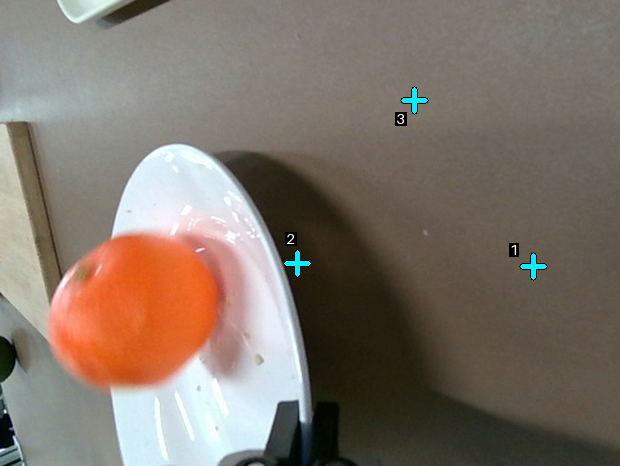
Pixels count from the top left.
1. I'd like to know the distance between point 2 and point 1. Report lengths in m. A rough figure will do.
0.10 m.
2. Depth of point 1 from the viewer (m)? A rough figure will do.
0.13 m.
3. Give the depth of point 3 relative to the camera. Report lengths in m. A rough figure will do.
0.15 m.
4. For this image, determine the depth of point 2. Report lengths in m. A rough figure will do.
0.21 m.
